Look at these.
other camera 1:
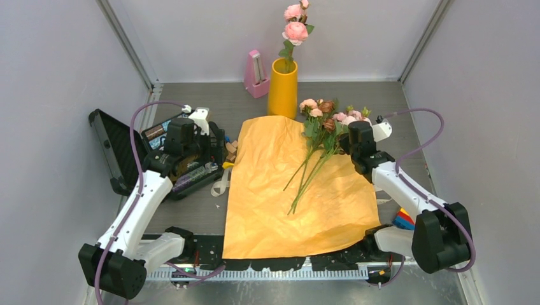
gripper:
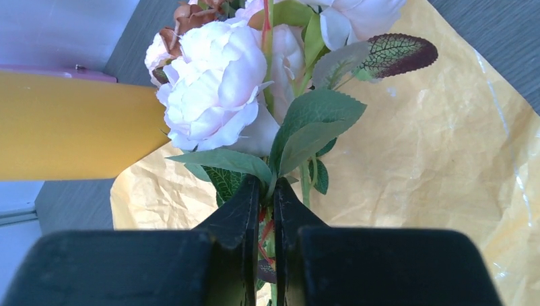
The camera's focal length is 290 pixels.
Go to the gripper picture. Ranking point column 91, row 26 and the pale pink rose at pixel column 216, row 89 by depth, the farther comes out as point column 91, row 26.
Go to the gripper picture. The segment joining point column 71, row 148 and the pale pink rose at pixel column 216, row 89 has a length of 0.256 m.
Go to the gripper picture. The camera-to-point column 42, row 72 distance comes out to 0.452 m.
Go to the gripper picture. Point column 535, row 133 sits 0.181 m from the camera.
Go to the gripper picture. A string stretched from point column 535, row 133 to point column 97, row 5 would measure 0.546 m.
